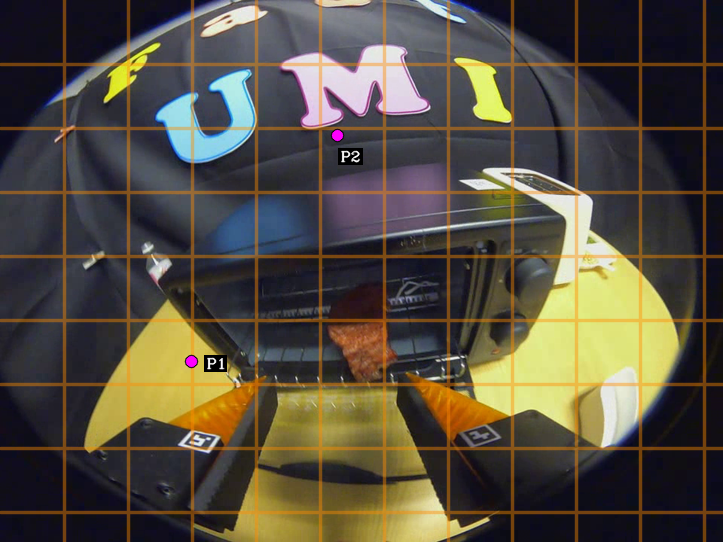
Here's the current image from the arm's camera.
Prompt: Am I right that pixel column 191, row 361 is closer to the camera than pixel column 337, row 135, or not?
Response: Yes

